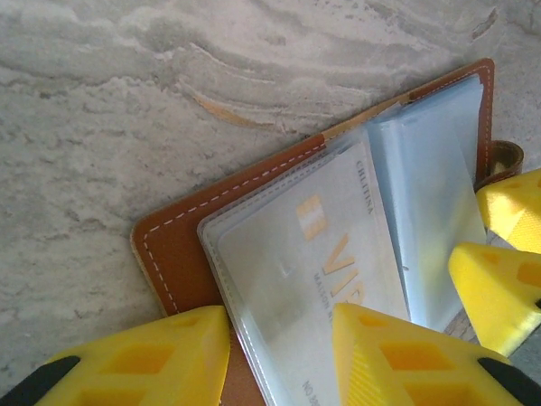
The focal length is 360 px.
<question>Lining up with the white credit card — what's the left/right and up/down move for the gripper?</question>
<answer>0.8 cm right; 1.6 cm up</answer>
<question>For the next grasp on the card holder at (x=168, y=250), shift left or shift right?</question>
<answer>Left</answer>
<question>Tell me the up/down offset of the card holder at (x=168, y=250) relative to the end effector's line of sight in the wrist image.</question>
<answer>2.4 cm up</answer>
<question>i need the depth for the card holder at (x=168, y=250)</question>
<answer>8.1 cm</answer>
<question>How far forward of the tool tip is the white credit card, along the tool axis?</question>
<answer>1.2 cm</answer>
